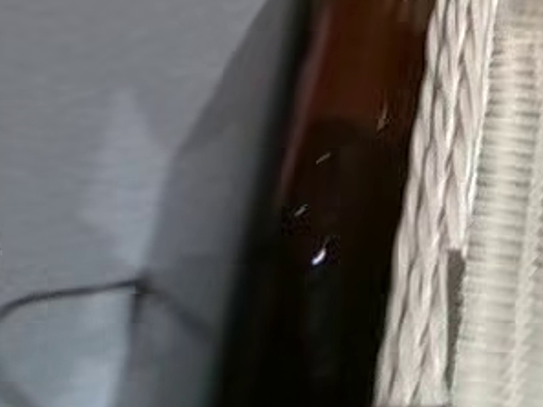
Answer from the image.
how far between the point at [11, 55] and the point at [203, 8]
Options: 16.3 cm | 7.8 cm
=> 16.3 cm
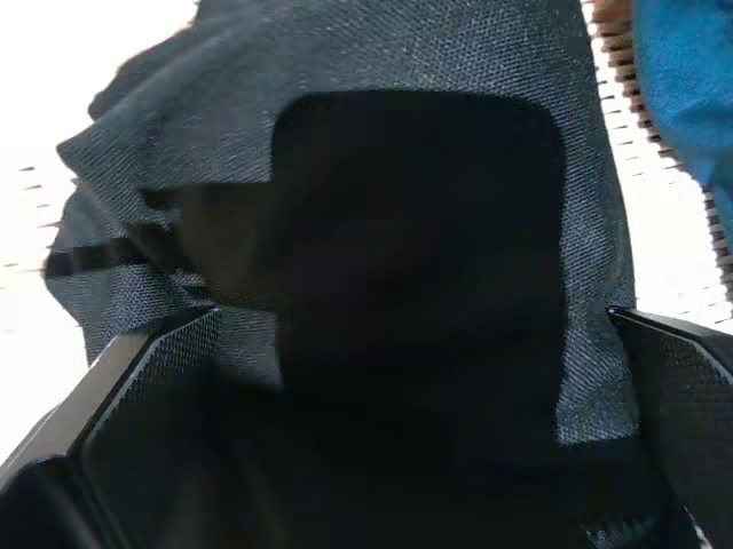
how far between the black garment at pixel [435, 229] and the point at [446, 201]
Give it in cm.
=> 0.7 cm
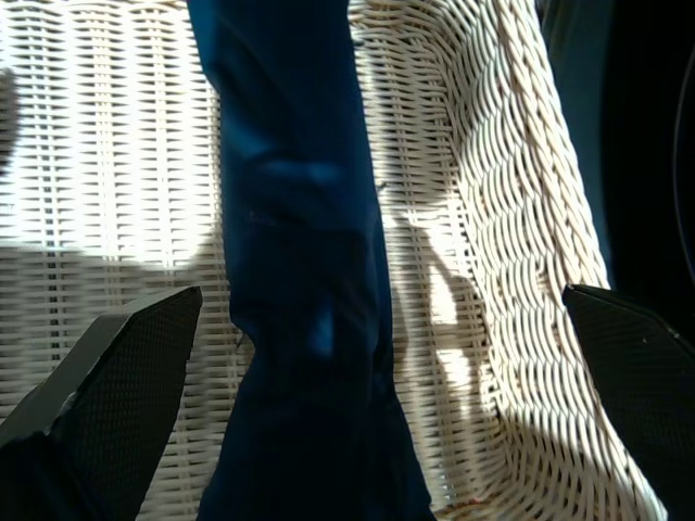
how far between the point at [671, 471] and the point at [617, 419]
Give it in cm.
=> 1.2 cm
